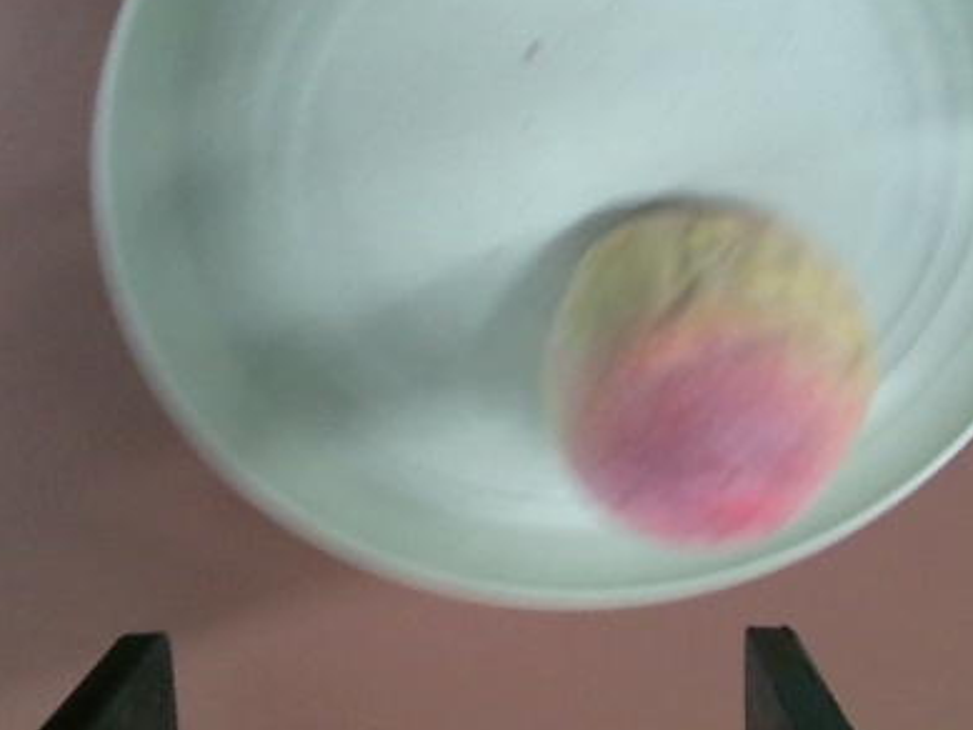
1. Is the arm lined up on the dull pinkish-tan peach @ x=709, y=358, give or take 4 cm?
No.
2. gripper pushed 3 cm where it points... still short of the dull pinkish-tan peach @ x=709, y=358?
Yes.
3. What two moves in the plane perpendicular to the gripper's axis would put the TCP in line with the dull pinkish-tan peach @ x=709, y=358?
Right: 5.2 cm, up: 3.9 cm.
